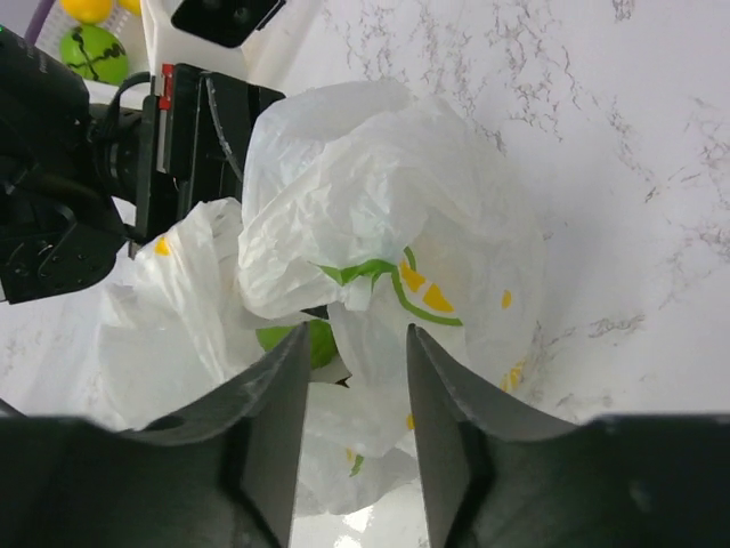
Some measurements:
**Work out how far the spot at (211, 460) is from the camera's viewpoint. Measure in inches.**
2.5 inches

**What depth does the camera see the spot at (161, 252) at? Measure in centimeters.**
17.5 centimeters

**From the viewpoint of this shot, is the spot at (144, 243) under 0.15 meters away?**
nope

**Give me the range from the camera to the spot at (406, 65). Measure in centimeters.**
47.0 centimeters

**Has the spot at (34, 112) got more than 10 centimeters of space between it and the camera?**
yep

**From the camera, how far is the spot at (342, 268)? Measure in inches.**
6.4 inches

